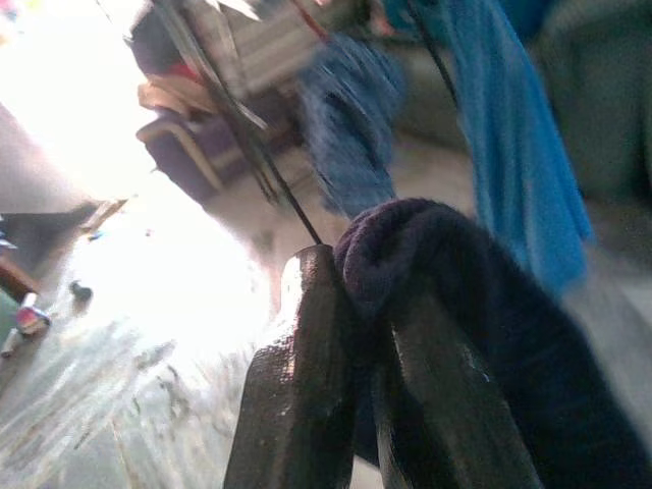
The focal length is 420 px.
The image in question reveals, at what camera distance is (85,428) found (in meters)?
1.17

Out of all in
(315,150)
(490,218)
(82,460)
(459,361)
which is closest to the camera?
(459,361)

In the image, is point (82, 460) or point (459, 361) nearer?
point (459, 361)

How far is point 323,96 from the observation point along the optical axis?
1.530 feet

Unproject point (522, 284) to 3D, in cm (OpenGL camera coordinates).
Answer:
(4.2, -0.9, -8.8)

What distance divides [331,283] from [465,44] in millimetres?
621

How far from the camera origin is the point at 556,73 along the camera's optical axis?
2.915 ft

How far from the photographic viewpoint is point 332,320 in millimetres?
65

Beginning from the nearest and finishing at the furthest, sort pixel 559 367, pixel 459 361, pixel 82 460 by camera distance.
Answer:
pixel 459 361 → pixel 559 367 → pixel 82 460

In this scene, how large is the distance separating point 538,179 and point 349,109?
29.9 cm

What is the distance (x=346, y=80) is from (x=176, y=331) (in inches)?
43.43

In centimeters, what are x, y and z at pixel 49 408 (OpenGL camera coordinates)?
(-89.0, -52.5, -130.5)

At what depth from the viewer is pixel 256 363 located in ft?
0.21

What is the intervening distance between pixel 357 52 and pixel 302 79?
3.05 inches

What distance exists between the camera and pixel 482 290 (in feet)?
0.27

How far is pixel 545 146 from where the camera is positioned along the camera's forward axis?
0.55 metres

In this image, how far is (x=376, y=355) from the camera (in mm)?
75

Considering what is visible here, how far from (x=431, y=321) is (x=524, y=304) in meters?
0.04

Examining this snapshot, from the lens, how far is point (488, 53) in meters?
0.55

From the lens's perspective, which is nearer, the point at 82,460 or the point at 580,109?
the point at 580,109

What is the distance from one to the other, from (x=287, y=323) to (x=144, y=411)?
125.7 centimetres

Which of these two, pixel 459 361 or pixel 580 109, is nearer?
pixel 459 361

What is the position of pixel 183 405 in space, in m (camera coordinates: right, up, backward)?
(-0.382, -0.431, -1.085)
